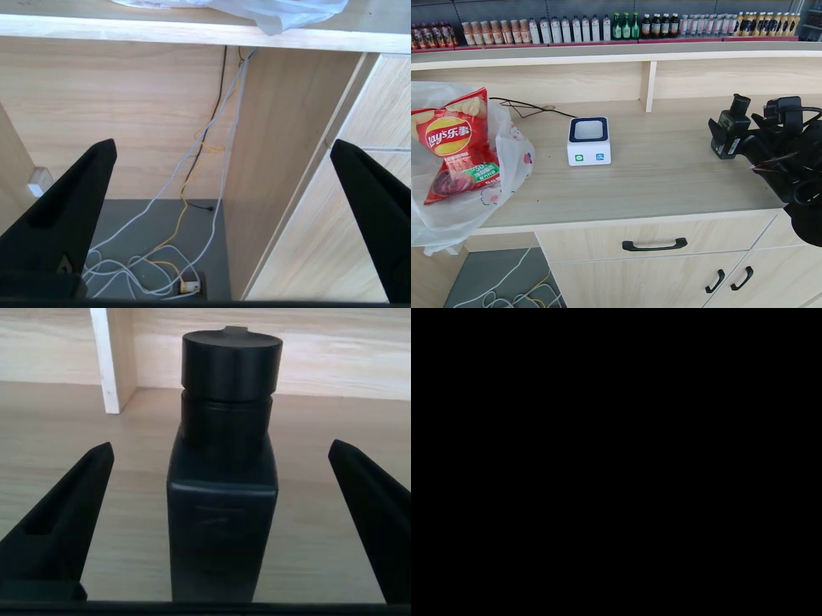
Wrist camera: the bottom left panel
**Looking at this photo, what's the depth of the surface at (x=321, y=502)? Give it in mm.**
233

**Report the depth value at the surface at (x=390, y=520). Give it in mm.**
84

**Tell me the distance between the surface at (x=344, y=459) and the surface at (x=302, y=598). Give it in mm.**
96

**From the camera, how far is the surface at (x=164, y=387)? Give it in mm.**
433

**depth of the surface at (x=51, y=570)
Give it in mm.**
69

